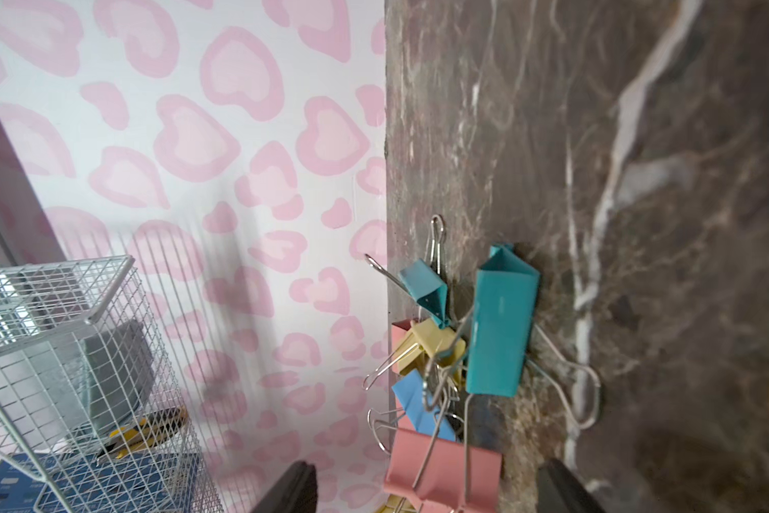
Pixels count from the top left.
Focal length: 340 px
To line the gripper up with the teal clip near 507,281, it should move 0.028 m to the right and 0.038 m up.
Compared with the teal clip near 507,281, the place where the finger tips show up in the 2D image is lower.
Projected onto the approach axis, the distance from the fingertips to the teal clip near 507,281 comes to 0.040 m.
